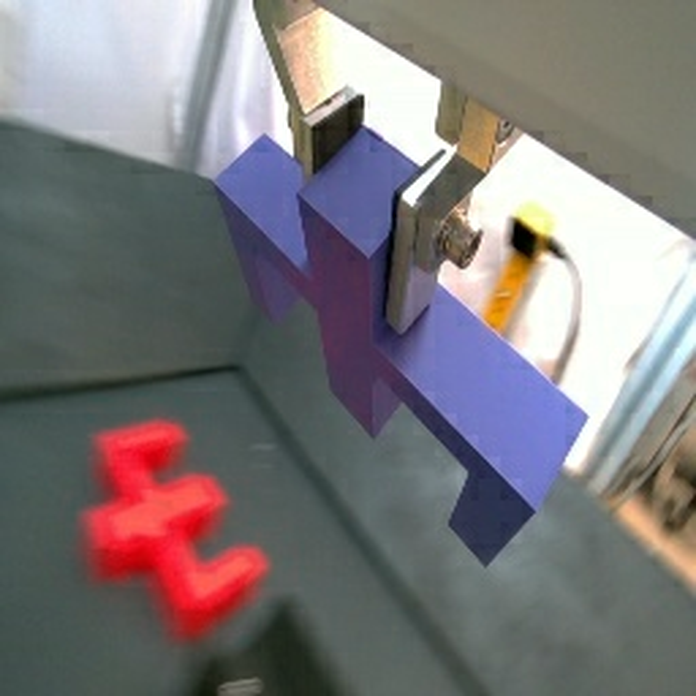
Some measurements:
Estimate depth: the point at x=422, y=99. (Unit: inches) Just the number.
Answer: 25.7
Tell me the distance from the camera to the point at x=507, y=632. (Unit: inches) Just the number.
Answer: 16.5
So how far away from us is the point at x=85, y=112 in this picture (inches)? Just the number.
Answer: 33.5
